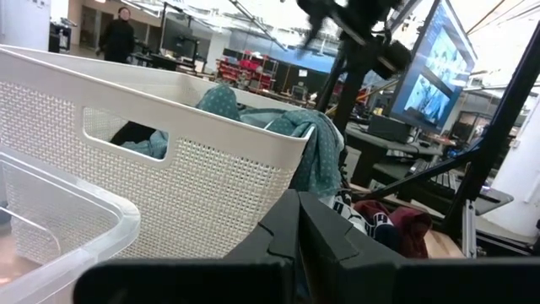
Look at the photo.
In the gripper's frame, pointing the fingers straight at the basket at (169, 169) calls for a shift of 0.096 m to the left and 0.033 m down.
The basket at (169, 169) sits 0.225 m from the camera.
